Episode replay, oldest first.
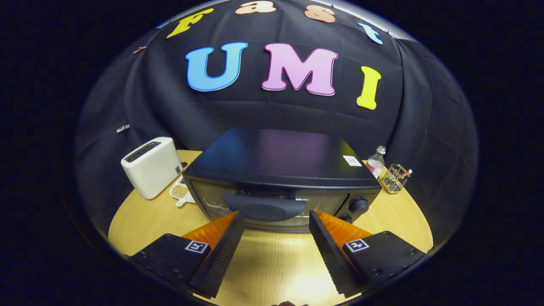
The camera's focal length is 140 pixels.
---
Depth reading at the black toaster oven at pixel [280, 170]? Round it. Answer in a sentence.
That's 0.21 m.
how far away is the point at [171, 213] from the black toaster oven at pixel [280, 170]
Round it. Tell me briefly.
0.36 m or so.
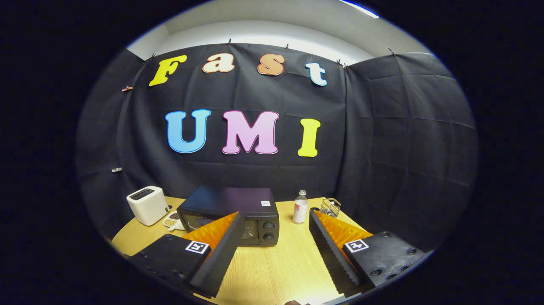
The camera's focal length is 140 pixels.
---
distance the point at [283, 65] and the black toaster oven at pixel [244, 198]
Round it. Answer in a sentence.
That's roughly 1.17 m.
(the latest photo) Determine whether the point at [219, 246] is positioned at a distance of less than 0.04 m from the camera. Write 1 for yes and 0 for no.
0
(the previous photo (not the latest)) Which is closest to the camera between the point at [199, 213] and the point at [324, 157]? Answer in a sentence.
The point at [324, 157] is closer to the camera.
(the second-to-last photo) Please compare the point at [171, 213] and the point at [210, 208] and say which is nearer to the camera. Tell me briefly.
The point at [210, 208], by the look of it.
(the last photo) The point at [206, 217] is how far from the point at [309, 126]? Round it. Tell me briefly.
Just about 0.95 m.
